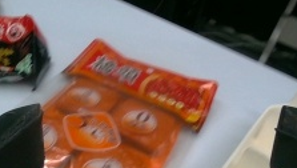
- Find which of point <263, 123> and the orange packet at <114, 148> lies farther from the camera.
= point <263, 123>
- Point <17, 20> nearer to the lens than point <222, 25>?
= yep
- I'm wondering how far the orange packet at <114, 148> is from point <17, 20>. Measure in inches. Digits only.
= 10.4
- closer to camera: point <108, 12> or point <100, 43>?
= point <100, 43>
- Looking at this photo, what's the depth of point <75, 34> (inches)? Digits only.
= 18.7
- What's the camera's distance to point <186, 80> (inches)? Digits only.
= 15.4
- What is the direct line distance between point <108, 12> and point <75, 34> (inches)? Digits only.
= 4.7
